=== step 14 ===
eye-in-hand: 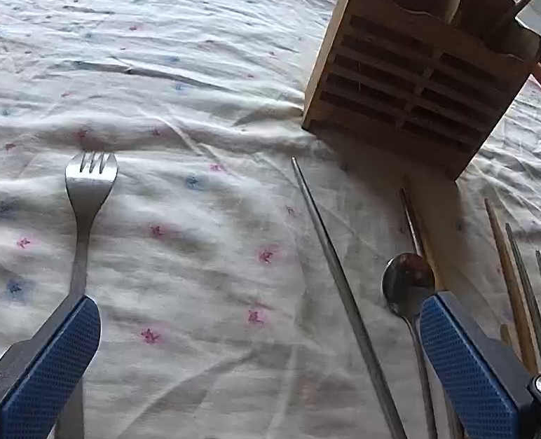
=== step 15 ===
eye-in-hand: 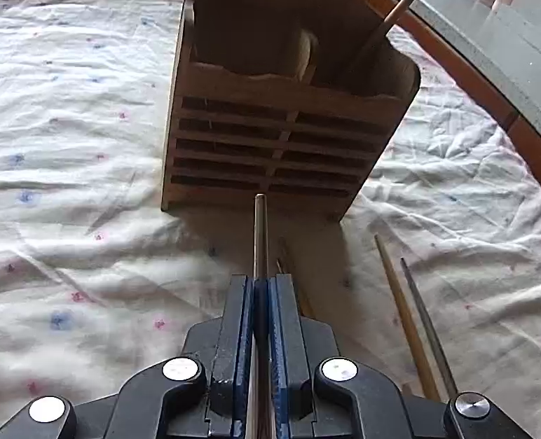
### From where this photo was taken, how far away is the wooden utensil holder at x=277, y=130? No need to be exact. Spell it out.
Ten inches

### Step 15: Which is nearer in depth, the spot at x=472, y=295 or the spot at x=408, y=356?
The spot at x=408, y=356

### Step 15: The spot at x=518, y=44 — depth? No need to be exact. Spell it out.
Thirty inches

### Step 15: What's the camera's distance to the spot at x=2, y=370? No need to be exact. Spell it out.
Seven inches

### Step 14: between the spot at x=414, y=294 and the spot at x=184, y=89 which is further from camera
The spot at x=184, y=89

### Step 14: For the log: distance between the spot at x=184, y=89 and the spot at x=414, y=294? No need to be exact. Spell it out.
Eight inches

